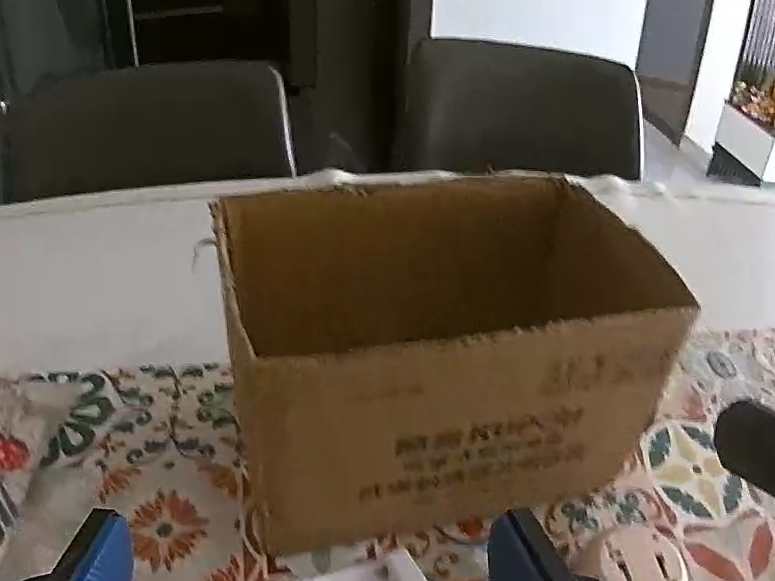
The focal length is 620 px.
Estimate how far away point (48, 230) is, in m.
0.609
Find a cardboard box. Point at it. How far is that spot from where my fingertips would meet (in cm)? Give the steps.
Where the fingertips would meet: at (309, 520), depth ≈ 13.1 cm
Cardboard box: at (442, 350), depth ≈ 24.4 cm
Ahead = object depth - fingertip depth = 24.4 - 13.1 = 11.3 cm
Right of the fingertips ≈ 5.4 cm
Down from the fingertips ≈ -3.9 cm
Straight-line distance = √(ahead² + right² + down²) = √(11.3² + 5.4² + (-3.9)²) = 13.1 cm
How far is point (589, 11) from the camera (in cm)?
126.7
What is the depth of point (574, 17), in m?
1.279
